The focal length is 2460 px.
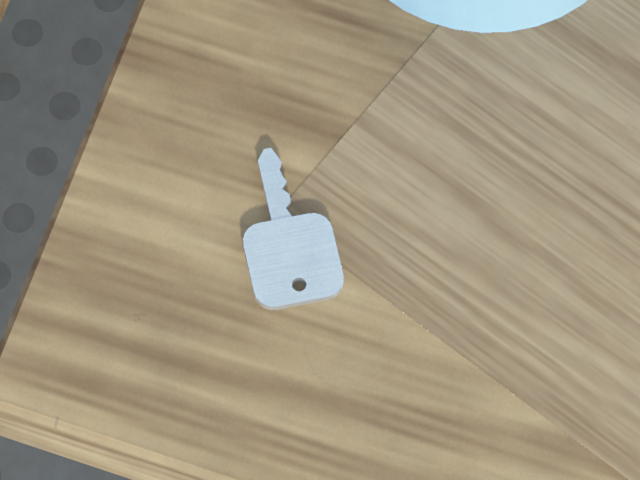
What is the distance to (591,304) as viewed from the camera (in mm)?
675

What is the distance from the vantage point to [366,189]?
686mm

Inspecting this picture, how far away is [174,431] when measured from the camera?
658 mm

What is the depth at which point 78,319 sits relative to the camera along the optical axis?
669 mm

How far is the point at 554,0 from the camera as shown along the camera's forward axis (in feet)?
2.278

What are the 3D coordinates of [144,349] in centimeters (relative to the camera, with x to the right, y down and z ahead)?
(-4.7, 3.0, 66.7)

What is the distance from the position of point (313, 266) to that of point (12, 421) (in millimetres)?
92

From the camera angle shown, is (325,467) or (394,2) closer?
(325,467)

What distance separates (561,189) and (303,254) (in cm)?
7.5

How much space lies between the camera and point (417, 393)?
664 mm

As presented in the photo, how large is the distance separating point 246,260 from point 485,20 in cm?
9.8

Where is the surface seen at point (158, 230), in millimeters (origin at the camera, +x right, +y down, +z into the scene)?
(-45, -3, 679)

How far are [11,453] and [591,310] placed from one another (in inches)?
28.47

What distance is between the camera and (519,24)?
2.303 feet

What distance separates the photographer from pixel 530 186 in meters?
0.688

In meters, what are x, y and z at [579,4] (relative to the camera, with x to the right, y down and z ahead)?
(0.075, -0.068, 0.708)

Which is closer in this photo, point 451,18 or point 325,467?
point 325,467

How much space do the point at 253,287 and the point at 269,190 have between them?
2.9cm

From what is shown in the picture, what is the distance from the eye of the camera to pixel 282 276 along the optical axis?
67.2 cm
